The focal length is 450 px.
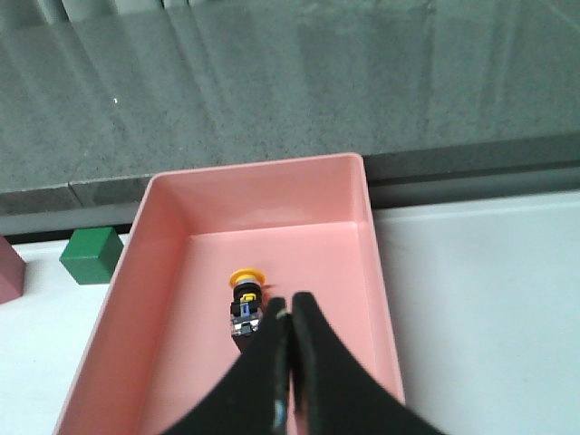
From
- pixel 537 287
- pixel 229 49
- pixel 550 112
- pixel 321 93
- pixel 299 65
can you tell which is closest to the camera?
pixel 537 287

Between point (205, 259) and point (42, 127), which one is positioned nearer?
point (205, 259)

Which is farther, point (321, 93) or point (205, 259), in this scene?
point (321, 93)

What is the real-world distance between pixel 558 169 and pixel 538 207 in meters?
0.048

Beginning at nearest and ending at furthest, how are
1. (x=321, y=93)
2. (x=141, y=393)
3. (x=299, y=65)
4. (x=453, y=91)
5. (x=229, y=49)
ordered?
1. (x=141, y=393)
2. (x=453, y=91)
3. (x=321, y=93)
4. (x=299, y=65)
5. (x=229, y=49)

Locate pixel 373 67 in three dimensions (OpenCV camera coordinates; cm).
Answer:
(12.6, -20.3, 65.2)

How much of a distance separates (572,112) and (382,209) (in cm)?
23.5

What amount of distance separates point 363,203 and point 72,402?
0.304m

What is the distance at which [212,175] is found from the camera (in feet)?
1.658

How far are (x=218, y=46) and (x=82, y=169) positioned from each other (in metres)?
0.355

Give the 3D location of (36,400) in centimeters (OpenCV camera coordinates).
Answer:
(-24.2, 18.7, 43.5)

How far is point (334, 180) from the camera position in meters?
0.510

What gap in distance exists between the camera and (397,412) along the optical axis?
6.5cm

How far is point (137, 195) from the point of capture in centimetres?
54.2

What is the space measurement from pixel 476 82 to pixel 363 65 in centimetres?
15.9

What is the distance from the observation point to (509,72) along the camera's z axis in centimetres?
58.8

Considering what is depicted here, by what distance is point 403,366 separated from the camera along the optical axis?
1.357 ft

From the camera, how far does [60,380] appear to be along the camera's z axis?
0.448 meters

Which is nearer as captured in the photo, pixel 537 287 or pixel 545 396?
pixel 545 396

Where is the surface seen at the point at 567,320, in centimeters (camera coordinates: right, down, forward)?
(26.6, 10.7, 42.7)

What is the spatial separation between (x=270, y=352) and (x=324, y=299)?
1.306 ft

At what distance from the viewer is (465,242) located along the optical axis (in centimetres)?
51.1

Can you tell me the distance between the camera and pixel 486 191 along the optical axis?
552 mm
